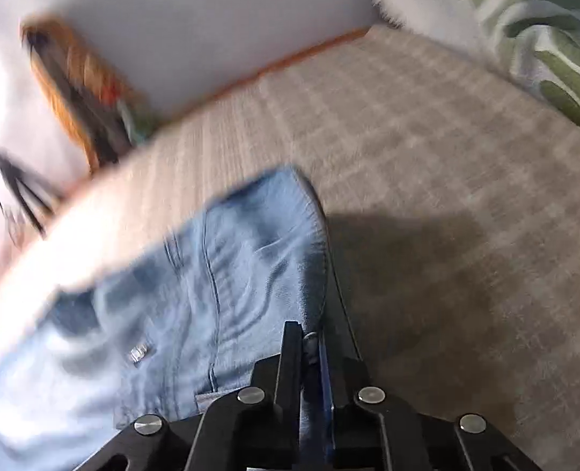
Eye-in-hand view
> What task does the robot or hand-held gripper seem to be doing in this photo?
Handling or folding a denim garment
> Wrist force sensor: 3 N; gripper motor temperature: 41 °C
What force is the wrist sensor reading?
3 N
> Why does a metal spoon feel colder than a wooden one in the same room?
Metal conducts heat away from your hand faster than wood does.
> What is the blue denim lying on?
A beige woven fabric surface
> What's the distance from my viewpoint to point (124, 287)? Roughly is fine.
0.25m
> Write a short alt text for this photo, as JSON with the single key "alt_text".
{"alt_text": "Dark gripper fingers at the edge of a piece of blue denim lying on a beige woven surface"}
